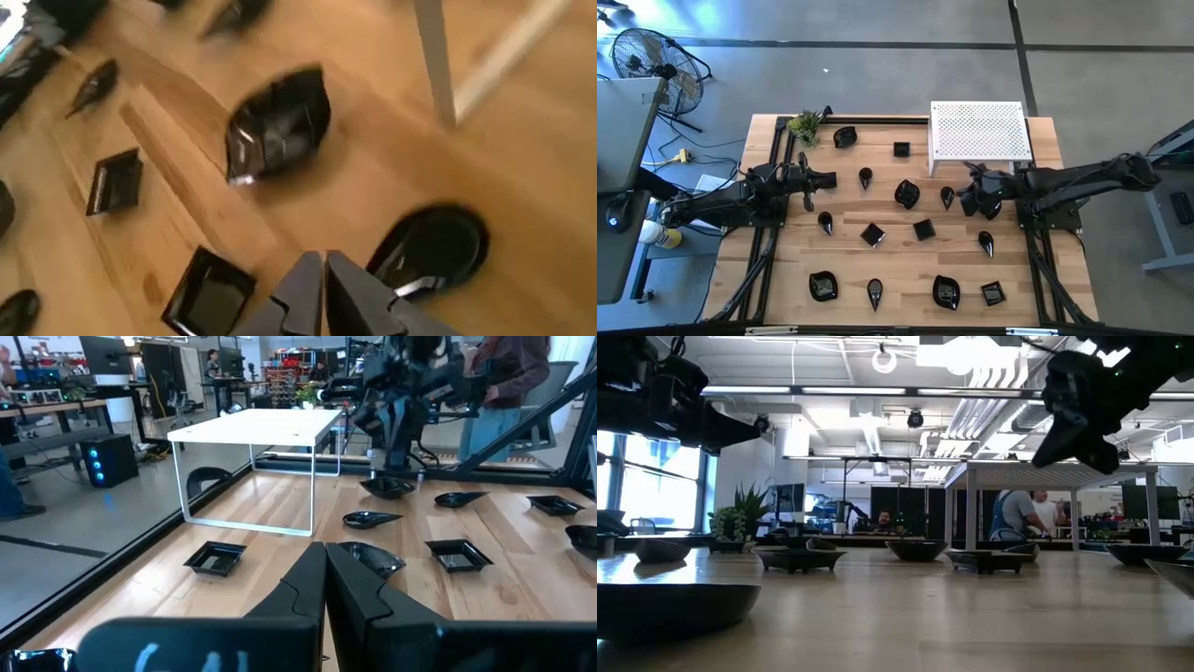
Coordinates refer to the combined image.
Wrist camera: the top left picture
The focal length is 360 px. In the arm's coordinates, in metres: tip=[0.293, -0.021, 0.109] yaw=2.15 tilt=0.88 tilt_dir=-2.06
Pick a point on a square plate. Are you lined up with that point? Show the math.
Square plate: pixel (211, 294)
Where the gripper would land if lowered vertically: (419, 304)
Error right in the image ≈ -0.143 m
Error up in the image ≈ 0.013 m
Image right, in the arm's axes = (cos(yaw), sin(yaw)) = (cos(2.15), sin(2.15)) = (-0.547, 0.837)
Image up, in the arm's axes = (-sin(yaw), cos(yaw)) = (-0.837, -0.547)
Move = error right × image right + error up × image up = -0.143 × (-0.547, 0.837) + 0.013 × (-0.837, -0.547) = (0.067, -0.127) m
New position = tip + move = (0.293, -0.021) + (0.067, -0.127) = (0.360, -0.148) m
Distance to move = √(0.067² + (-0.127)²) = 0.144 m
Lined up (within 0.02 m)? 0.144 ≥ 0.02, so no
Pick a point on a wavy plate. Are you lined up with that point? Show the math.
Wavy plate: pixel (277, 121)
Where the gripper would land if lowered vertically: (419, 304)
Error right in the image ≈ -0.080 m
Error up in the image ≈ 0.136 m
Image right, in the arm's axes = (cos(yaw), sin(yaw)) = (cos(2.15), sin(2.15)) = (-0.547, 0.837)
Image up, in the arm's axes = (-sin(yaw), cos(yaw)) = (-0.837, -0.547)
Move = error right × image right + error up × image up = -0.080 × (-0.547, 0.837) + 0.136 × (-0.837, -0.547) = (-0.070, -0.141) m
New position = tip + move = (0.293, -0.021) + (-0.070, -0.141) = (0.223, -0.162) m
Distance to move = √((-0.070)² + (-0.141)²) = 0.157 m
Lined up (within 0.02 m)? 0.157 ≥ 0.02, so no
